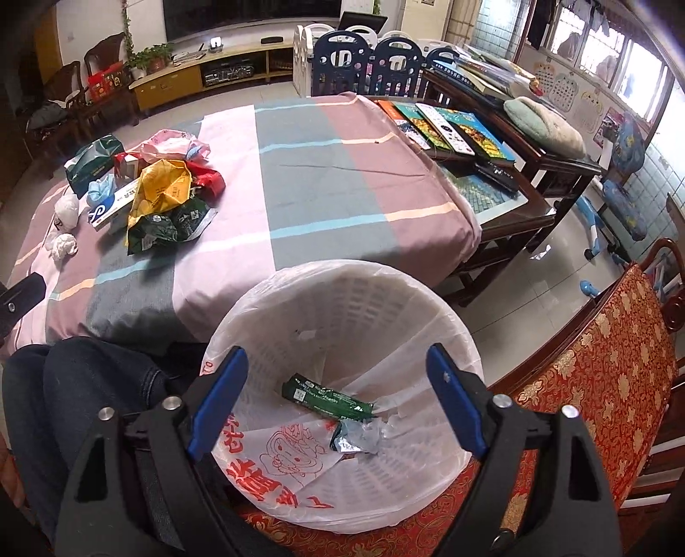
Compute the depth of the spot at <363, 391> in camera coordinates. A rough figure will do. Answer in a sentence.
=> The distance between the lens and the spot at <363, 391> is 385 mm.
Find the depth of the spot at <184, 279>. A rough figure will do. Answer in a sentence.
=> The z-distance from the camera to the spot at <184, 279> is 277 mm.
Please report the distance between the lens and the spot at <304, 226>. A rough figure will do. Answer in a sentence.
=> The z-distance from the camera to the spot at <304, 226> is 331 mm.
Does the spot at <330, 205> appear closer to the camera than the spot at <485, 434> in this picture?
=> no
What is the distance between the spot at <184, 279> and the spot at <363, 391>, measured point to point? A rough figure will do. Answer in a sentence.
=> Taking depth into account, the spot at <184, 279> and the spot at <363, 391> are 305 mm apart.
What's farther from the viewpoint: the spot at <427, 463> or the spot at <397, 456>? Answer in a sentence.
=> For the spot at <427, 463> versus the spot at <397, 456>, the deeper object is the spot at <397, 456>.
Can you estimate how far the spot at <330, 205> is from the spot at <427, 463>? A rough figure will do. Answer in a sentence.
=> The estimated distance from the spot at <330, 205> to the spot at <427, 463> is 345 mm.
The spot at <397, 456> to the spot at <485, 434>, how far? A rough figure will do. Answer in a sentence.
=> The vector from the spot at <397, 456> to the spot at <485, 434> has a length of 301 mm.
